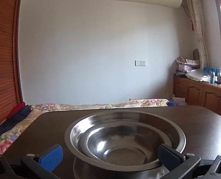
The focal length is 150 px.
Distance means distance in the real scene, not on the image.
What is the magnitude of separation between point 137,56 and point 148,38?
35.1cm

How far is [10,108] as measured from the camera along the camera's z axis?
1044 mm

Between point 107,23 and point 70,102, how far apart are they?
1.359 m

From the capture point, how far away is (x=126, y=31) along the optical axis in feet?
7.163

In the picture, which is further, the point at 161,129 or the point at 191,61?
the point at 191,61

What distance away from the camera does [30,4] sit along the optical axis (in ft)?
6.384

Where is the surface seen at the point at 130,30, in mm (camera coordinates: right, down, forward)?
(311, -940, 2188)

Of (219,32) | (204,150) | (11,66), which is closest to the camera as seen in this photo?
(204,150)

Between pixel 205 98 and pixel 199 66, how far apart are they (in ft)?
2.282

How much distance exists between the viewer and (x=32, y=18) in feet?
6.538

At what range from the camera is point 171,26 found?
7.281 feet

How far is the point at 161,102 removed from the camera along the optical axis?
1.504 metres

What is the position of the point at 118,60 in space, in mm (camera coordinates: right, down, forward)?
(127, -442, 2249)

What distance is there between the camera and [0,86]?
92.0 cm

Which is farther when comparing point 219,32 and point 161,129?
point 219,32

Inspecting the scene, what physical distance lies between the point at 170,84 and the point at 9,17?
95.26 inches

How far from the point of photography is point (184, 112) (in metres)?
0.503
